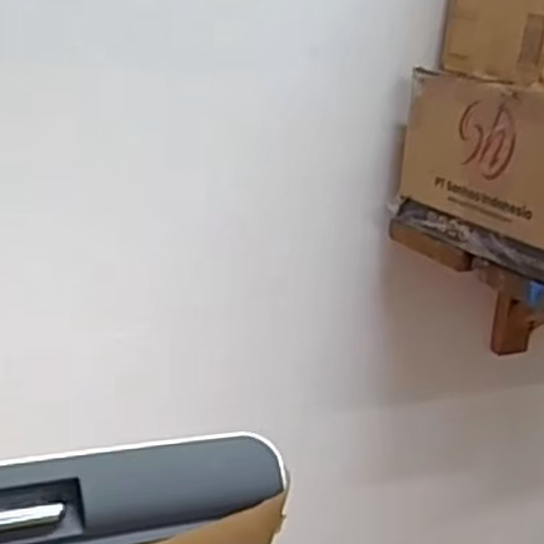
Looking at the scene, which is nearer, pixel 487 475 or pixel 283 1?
pixel 283 1

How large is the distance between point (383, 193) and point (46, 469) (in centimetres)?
53.8

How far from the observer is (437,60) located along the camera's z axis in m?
0.890

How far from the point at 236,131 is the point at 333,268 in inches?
7.58

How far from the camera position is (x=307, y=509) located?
1113 millimetres

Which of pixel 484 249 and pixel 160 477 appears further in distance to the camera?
pixel 484 249

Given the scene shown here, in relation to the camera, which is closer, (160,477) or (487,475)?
(160,477)

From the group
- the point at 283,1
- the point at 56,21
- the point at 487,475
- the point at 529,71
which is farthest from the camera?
the point at 487,475

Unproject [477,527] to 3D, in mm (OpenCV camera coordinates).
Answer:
(314, 390, 1248)

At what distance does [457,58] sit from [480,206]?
17.5 centimetres

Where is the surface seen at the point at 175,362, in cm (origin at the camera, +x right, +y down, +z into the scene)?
(-11.8, 11.1, 103.8)

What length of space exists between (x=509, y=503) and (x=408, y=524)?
7.15 inches

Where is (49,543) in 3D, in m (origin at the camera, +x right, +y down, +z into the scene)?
(-0.143, 0.174, 0.534)

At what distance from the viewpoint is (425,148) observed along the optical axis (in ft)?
2.773

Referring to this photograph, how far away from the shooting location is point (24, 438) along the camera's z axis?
109.9 centimetres

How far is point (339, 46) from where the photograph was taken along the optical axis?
0.907 metres

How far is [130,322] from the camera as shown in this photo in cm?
103.0

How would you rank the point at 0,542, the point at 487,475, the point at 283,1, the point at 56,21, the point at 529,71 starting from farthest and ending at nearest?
the point at 487,475
the point at 56,21
the point at 283,1
the point at 529,71
the point at 0,542

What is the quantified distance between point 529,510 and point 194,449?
2.860 ft

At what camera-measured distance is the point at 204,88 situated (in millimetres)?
944

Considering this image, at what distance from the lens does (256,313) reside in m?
1.016

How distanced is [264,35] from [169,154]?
0.169 m

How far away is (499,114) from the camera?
747 mm
